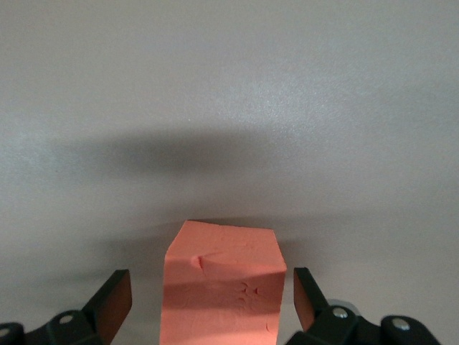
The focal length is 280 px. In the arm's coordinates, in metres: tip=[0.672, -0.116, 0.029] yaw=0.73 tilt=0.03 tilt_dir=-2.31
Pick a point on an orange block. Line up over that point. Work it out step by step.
Orange block: at (224, 281)
Where the gripper would land: (213, 274)
Error right in the picture ≈ 0.007 m
Error up in the picture ≈ 0.008 m, after correcting for the viewing angle (in raw pixels, the point is below the landing spot)
Picture right, in the arm's axes = (cos(yaw), sin(yaw)) = (cos(0.73), sin(0.73)) = (0.745, 0.667)
Picture up, in the arm's axes = (-sin(yaw), cos(yaw)) = (-0.667, 0.745)
Move = error right · picture right + error up · picture up = 0.007 · (0.745, 0.667) + 0.008 · (-0.667, 0.745) = (0.000, 0.011) m
Goal = tip + move = (0.672, -0.116) + (0.000, 0.011) = (0.672, -0.105) m
Distance to move = √(0.000² + 0.011²) = 0.011 m
Already lined up (within 0.02 m)? 0.011 < 0.02, so yes
